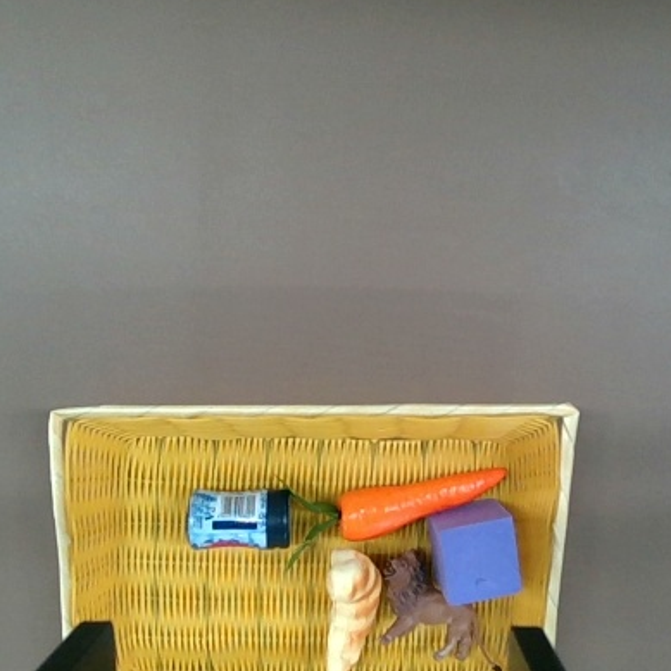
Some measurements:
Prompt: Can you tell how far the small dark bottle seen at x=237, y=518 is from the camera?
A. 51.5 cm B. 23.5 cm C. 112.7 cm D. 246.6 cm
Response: A

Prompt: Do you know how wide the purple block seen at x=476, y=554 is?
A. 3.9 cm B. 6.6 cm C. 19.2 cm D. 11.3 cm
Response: B

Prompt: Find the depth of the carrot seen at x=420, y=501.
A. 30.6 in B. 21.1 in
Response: B

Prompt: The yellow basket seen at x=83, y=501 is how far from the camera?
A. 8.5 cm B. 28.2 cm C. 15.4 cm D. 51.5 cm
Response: D

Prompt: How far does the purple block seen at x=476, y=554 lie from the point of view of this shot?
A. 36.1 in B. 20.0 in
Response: B

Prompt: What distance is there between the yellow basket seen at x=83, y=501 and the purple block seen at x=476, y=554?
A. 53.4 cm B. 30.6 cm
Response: B

